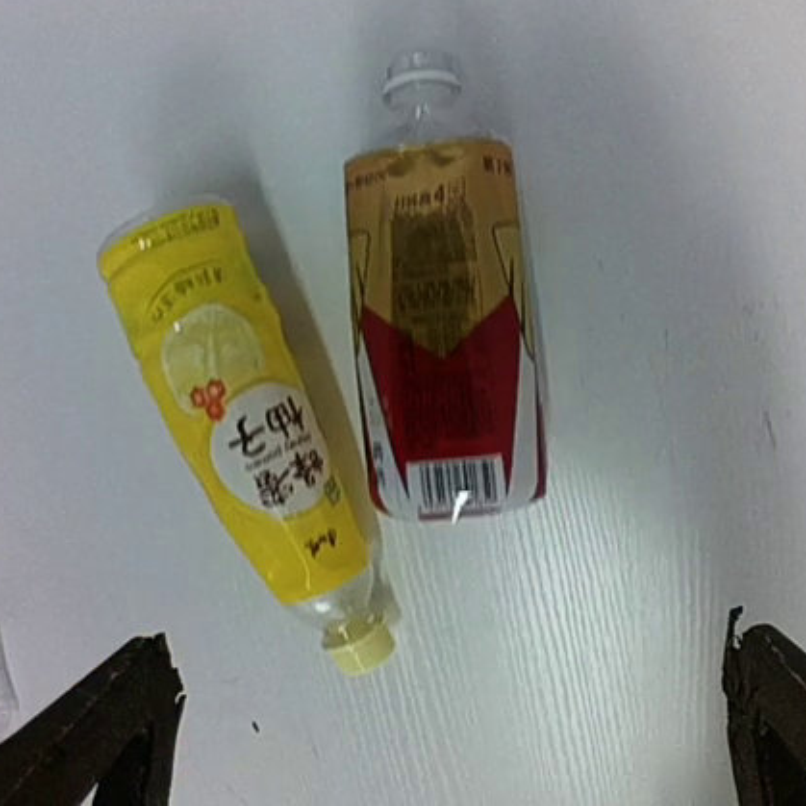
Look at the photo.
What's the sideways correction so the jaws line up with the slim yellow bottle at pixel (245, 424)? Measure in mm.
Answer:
Estimate: 78 mm left.
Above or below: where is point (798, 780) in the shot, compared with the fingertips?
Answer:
Point (798, 780) appears below the fingertips in the shot.
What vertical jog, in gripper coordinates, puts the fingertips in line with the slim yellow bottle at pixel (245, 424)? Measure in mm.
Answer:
It's 49 mm down in the gripper's frame.
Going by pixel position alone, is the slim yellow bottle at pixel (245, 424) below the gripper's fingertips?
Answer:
No.
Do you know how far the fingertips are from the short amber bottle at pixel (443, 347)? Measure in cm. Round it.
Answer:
14 cm.
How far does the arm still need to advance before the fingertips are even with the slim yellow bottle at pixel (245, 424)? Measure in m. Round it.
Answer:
About 0.15 m, forward only.
